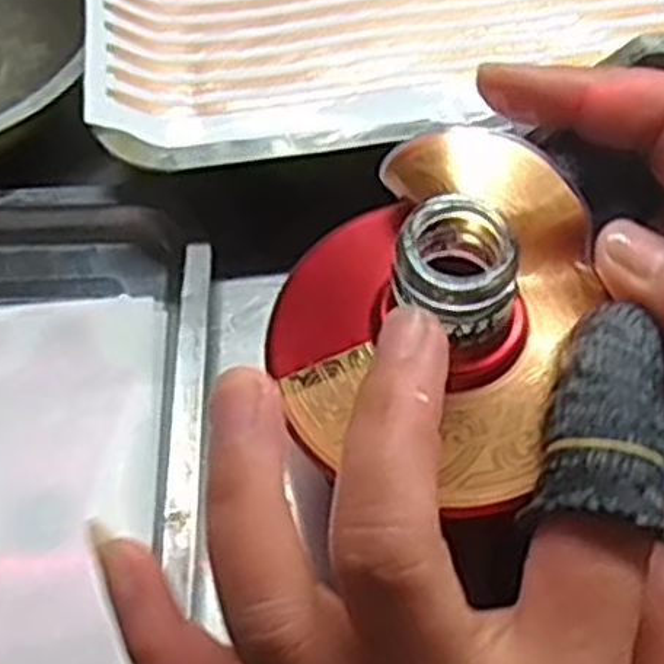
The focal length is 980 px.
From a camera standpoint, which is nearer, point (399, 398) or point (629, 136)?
point (399, 398)

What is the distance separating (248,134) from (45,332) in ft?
0.395

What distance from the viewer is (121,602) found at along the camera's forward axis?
7.63 inches

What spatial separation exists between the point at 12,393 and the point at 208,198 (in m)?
0.115

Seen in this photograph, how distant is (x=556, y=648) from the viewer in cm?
18.4

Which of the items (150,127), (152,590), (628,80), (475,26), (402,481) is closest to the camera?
(402,481)

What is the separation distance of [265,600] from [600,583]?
0.210 feet

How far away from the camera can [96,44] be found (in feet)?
1.397

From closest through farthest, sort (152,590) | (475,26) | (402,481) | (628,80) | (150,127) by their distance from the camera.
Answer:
(402,481) < (152,590) < (628,80) < (150,127) < (475,26)

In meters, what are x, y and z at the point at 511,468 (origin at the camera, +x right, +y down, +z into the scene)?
(0.038, 0.029, 0.203)

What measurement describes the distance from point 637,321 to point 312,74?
26.5cm

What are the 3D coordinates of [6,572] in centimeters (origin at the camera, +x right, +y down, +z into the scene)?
(-12.1, 9.0, 37.2)

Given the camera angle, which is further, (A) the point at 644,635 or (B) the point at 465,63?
(B) the point at 465,63

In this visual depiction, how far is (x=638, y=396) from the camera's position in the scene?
19.6 centimetres

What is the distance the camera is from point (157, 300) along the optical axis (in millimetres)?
430

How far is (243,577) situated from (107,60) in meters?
0.304

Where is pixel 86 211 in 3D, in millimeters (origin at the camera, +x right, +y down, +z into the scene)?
(-109, -53, 442)

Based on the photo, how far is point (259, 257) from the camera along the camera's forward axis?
1.397 feet

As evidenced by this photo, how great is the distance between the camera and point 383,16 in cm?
46.1

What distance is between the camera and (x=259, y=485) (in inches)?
7.20

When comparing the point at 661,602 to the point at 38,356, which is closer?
the point at 661,602

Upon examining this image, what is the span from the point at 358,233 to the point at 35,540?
211mm

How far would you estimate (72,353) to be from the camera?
1.373 ft
